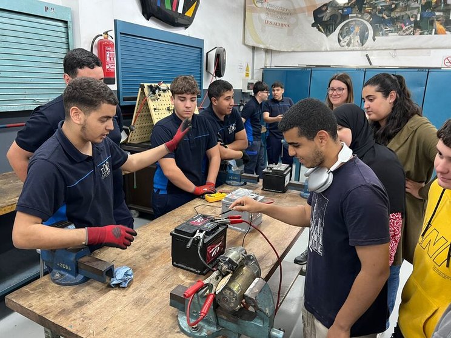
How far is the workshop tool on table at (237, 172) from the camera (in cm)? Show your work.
Edges: (217, 178), (259, 177)
Physical size ≈ 29.9 cm
Apparent size = √((259 - 217)² + (178 - 177)²) = 42 px
Focal length ≈ 310 px
Depth = focal length · physical size / apparent size = 310 · 29.9 / 42 = 220.7 cm
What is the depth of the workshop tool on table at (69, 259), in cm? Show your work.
Edges: (40, 264), (113, 264)
Physical size ≈ 25.6 cm
Apparent size = 113 - 40 = 73 px
Depth = focal length · physical size / apparent size = 310 · 25.6 / 73 = 108.7 cm
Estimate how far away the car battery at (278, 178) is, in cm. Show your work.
Edges: (261, 176), (290, 176)
Physical size ≈ 18.8 cm
Apparent size = 290 - 261 = 29 px
Depth = focal length · physical size / apparent size = 310 · 18.8 / 29 = 201.0 cm
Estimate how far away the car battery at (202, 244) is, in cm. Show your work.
Edges: (199, 214), (199, 274)
Physical size ≈ 22.7 cm
Apparent size = 274 - 214 = 60 px
Depth = focal length · physical size / apparent size = 310 · 22.7 / 60 = 117.3 cm
